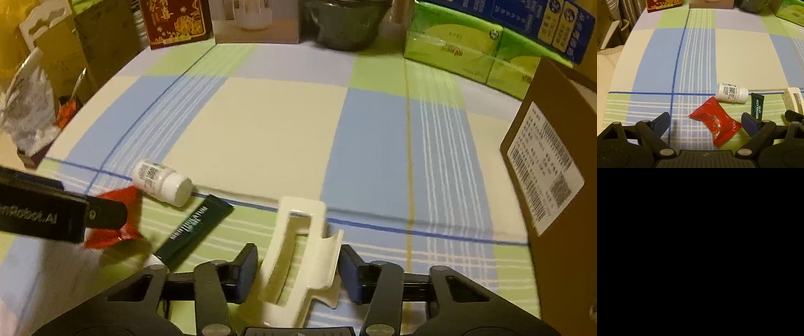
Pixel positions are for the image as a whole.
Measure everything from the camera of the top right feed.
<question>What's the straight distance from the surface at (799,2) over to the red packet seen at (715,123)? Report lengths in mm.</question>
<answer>441 mm</answer>
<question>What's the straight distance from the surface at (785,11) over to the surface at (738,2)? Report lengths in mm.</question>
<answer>160 mm</answer>
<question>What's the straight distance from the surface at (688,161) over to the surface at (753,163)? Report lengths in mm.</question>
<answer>30 mm</answer>
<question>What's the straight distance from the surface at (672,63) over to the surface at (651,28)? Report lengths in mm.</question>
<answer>133 mm</answer>
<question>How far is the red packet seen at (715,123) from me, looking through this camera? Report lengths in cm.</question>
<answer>16.5 cm</answer>
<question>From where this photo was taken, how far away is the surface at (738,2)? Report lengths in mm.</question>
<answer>340 mm</answer>
